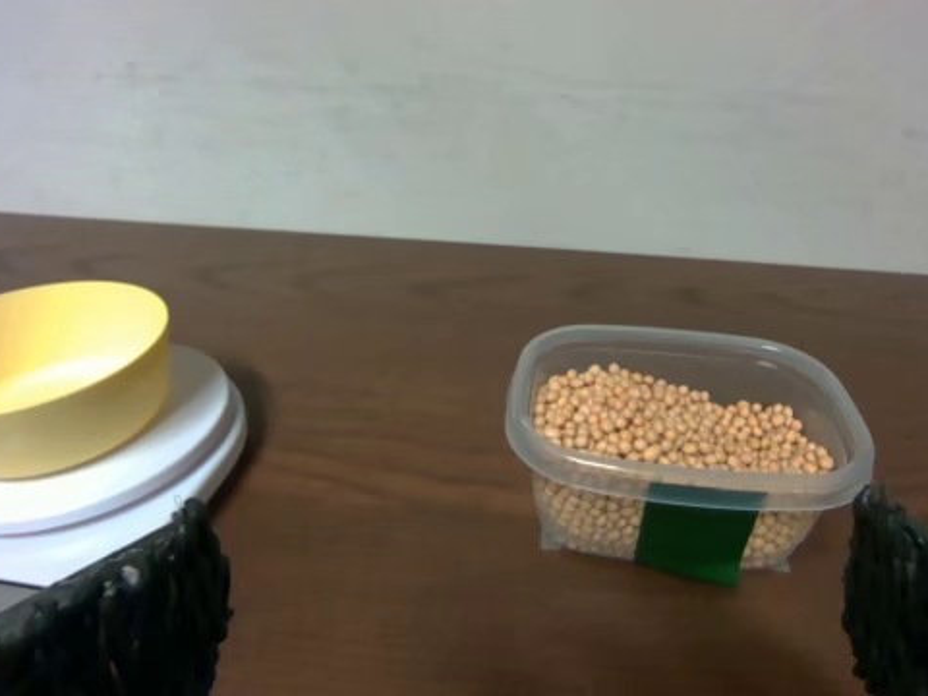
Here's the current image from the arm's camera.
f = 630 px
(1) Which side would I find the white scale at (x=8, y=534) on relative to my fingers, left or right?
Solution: Left
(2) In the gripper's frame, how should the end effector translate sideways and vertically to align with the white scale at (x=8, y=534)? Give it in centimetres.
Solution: 22.2cm to the left, then 11.3cm down
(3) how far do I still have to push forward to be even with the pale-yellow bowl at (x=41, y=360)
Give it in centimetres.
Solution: 22.3cm
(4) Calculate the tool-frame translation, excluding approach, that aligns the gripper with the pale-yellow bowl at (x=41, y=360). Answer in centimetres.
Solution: 25.7cm to the left, then 7.3cm down
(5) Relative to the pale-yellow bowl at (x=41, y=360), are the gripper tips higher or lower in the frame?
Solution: Lower
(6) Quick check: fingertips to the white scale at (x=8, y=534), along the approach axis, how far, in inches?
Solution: 5.3in
